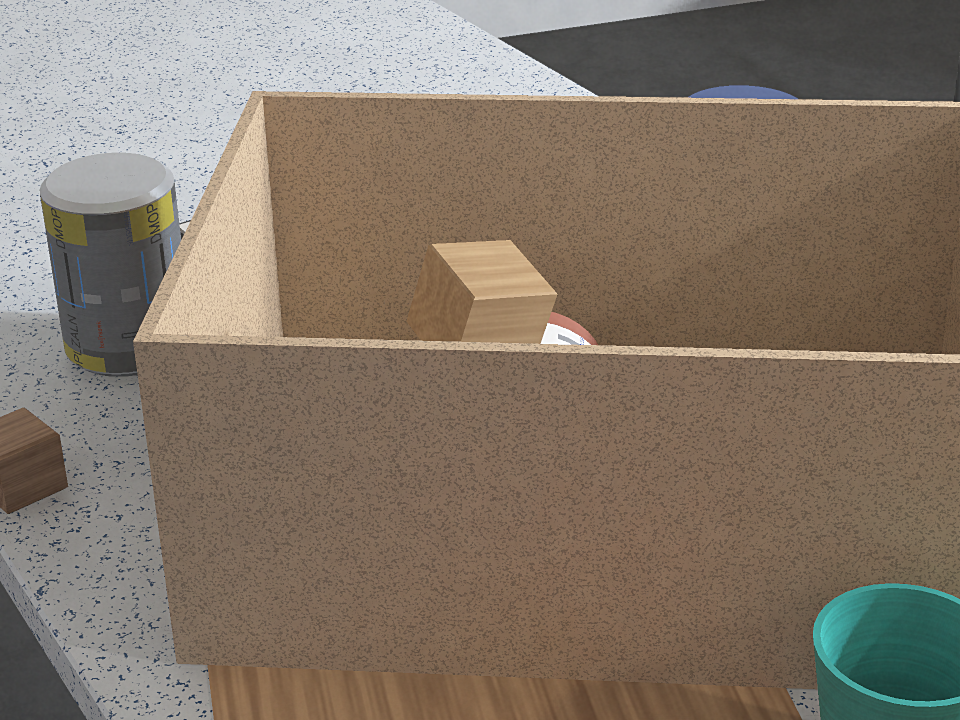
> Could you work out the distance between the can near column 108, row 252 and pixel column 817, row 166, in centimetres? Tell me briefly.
Estimated: 38.4 centimeters.
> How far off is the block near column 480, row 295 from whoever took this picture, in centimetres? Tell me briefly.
82.9 centimeters.
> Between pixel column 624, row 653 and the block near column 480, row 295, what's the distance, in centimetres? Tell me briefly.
17.3 centimeters or so.
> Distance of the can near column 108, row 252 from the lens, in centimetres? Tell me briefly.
About 99.4 centimeters.
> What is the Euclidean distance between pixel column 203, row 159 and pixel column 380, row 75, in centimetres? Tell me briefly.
Around 19.2 centimeters.
